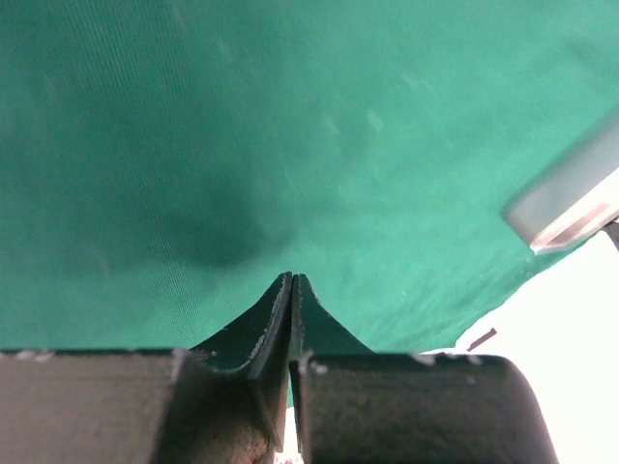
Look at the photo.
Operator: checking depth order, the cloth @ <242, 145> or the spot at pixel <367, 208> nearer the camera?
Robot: cloth @ <242, 145>
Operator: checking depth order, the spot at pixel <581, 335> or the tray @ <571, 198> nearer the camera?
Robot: tray @ <571, 198>
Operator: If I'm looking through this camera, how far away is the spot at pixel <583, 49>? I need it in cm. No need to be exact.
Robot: 14
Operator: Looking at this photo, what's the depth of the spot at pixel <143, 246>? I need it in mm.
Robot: 112
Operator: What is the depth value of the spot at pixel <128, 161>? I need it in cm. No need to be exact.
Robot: 9
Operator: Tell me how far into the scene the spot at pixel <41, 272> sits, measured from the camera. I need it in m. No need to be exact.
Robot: 0.10
